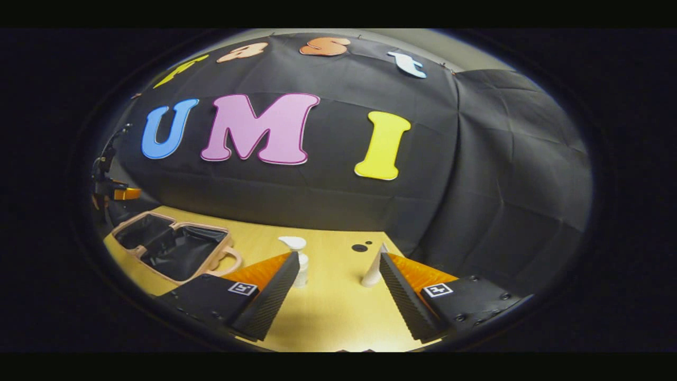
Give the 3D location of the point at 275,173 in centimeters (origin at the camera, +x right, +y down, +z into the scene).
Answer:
(-20.8, -7.9, 51.4)

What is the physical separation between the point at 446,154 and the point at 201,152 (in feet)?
3.24

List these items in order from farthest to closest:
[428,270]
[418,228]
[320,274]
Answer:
[418,228] > [320,274] > [428,270]

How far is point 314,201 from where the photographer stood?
0.58m

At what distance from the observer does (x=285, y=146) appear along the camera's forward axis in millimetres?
487

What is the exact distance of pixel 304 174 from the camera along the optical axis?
21.06 inches

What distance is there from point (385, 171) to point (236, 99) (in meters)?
0.61

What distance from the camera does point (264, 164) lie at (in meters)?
0.49

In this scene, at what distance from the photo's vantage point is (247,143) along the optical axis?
454 millimetres

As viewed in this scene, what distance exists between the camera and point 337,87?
45.8 centimetres

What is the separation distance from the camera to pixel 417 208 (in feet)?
2.24

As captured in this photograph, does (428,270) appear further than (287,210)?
No

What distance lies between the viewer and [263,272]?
0.329ft

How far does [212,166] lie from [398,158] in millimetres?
677

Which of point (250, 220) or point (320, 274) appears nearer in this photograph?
point (320, 274)

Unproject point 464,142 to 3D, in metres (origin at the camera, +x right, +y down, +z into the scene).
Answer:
(0.598, -0.287, 0.597)

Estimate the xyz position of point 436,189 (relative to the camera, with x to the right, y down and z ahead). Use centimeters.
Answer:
(44.3, -3.0, 66.9)

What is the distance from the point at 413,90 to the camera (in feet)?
1.68

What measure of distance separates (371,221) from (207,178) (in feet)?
2.19

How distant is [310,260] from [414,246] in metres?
0.59

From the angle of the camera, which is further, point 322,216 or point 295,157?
point 322,216

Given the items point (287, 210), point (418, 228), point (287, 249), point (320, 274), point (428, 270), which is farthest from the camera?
point (418, 228)

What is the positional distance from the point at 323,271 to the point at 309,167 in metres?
0.36
